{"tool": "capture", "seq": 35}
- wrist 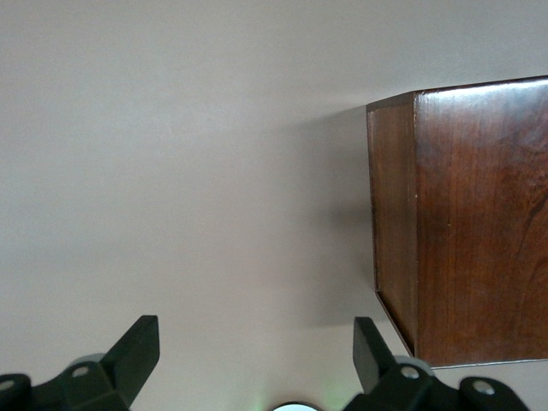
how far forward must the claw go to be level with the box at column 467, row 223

Around 217 mm to go.

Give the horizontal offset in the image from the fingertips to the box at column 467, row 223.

Around 228 mm right.

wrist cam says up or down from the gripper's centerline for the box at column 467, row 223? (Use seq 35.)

Shift up, then it points at the box at column 467, row 223.

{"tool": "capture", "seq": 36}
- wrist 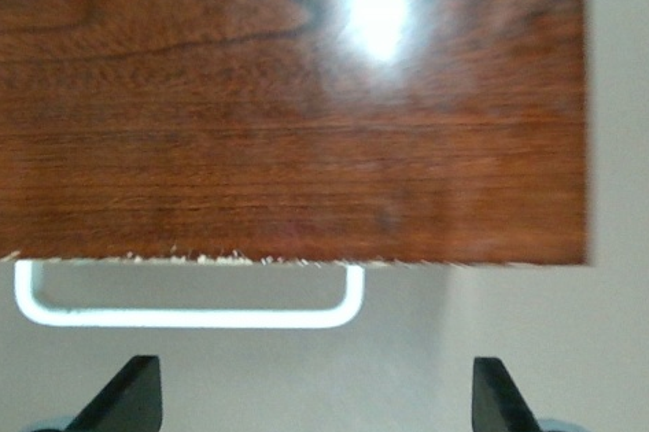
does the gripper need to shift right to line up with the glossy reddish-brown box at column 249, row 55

no

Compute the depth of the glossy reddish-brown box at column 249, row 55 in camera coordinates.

It's about 212 mm away.

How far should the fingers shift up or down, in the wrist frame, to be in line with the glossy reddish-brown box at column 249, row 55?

Around 109 mm up, I think.

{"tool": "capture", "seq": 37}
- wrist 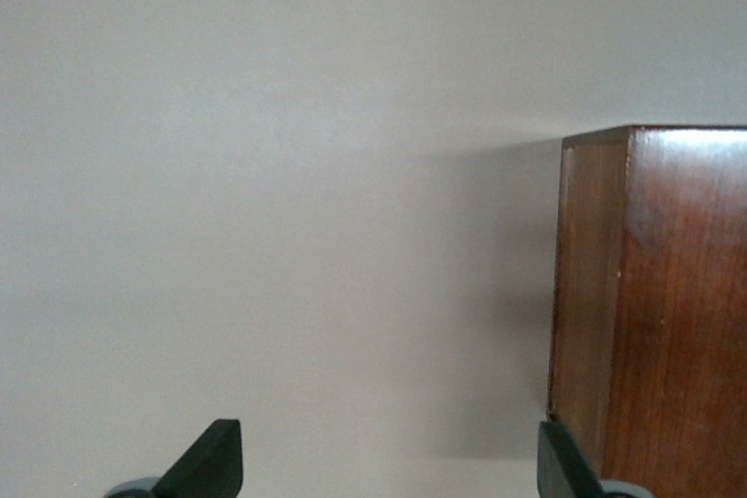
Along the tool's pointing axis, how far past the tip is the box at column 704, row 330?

Around 233 mm to go.

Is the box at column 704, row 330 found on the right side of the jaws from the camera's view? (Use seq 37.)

yes

